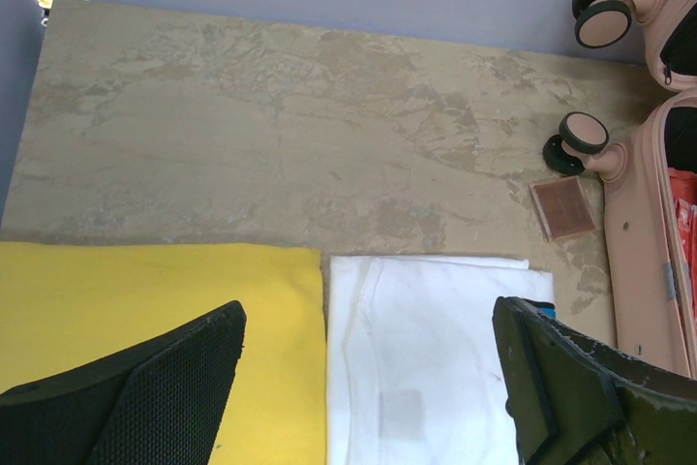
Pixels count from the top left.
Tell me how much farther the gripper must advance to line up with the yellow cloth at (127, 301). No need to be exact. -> Still 10 cm.
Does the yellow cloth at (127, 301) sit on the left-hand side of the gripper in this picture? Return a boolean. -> True
